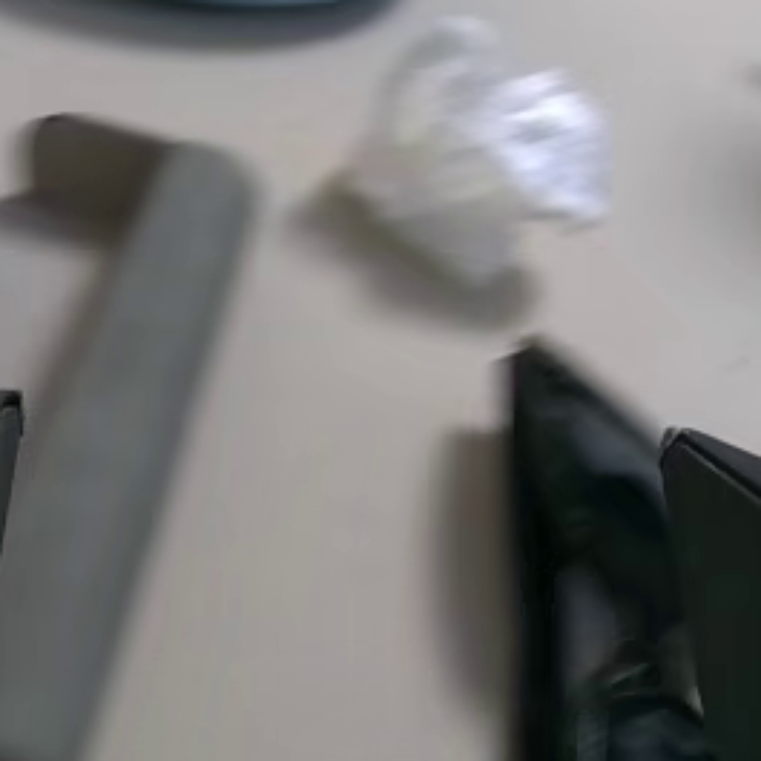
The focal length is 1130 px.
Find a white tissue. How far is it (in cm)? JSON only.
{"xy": [478, 150], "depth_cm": 27.2}
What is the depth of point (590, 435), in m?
0.217
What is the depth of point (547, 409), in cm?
21.9
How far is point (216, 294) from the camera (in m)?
0.229
